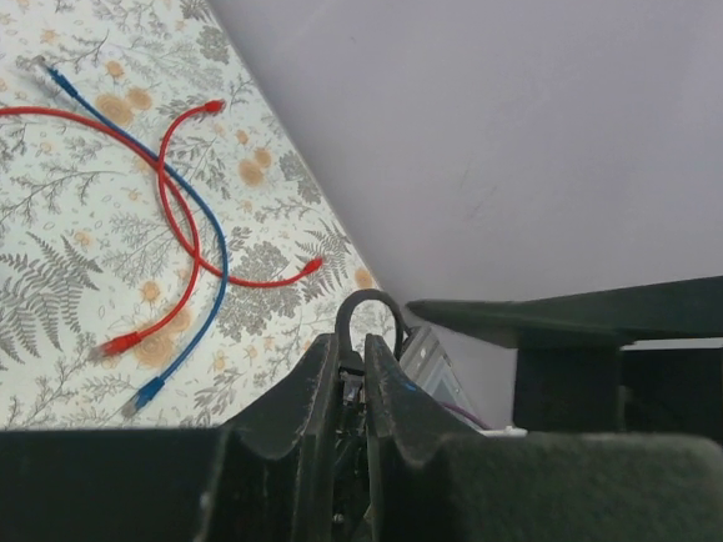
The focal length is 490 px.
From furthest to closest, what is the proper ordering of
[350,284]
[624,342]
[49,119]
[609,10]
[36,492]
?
[350,284] > [609,10] > [49,119] > [624,342] > [36,492]

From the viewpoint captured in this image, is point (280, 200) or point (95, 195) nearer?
point (95, 195)

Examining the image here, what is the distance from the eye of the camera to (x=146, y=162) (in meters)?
0.548

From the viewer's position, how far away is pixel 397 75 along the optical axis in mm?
676

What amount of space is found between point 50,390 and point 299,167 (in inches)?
18.12

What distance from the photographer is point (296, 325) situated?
0.637 metres

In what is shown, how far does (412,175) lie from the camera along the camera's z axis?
72.9 centimetres

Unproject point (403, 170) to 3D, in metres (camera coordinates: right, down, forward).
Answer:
(0.063, -0.149, 0.732)

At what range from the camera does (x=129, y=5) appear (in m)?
0.603

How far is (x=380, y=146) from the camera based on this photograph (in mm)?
733

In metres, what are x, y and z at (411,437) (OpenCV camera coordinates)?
(0.007, 0.025, 0.073)

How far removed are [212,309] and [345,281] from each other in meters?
0.249

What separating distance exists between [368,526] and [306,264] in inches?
13.93

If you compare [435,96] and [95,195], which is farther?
[435,96]

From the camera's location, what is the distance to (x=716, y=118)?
53.5 cm

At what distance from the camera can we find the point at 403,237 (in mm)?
780

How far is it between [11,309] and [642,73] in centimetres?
67.3
